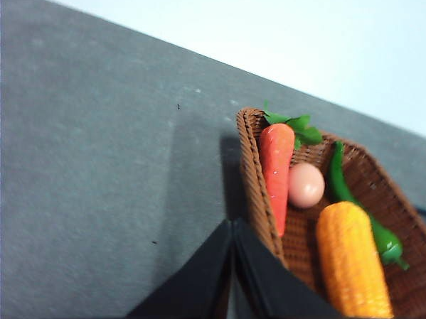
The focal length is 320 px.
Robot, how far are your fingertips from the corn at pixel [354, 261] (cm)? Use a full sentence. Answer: From the end effector fingertips to the corn at pixel [354, 261] it is 17.1 cm.
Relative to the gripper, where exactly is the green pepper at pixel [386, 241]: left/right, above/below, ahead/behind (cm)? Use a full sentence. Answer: The hand-frame displacement from the fingertips to the green pepper at pixel [386, 241] is 14.4 cm right, 11.9 cm down and 15.5 cm forward.
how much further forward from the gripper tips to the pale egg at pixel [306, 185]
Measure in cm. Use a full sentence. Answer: Projected onto the approach axis, the distance from the fingertips to the pale egg at pixel [306, 185] comes to 19.8 cm.
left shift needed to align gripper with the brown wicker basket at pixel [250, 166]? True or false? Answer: False.
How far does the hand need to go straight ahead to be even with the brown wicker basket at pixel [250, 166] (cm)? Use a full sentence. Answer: In the pointing direction, the distance still to close between the jaws and the brown wicker basket at pixel [250, 166] is 16.3 cm.
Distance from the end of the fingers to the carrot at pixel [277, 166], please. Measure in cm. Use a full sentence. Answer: The distance separating the carrot at pixel [277, 166] from the fingertips is 21.9 cm.
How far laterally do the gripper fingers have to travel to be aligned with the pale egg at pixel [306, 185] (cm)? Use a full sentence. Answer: The side-to-side move that centers the gripper on the pale egg at pixel [306, 185] is 7.5 cm right.
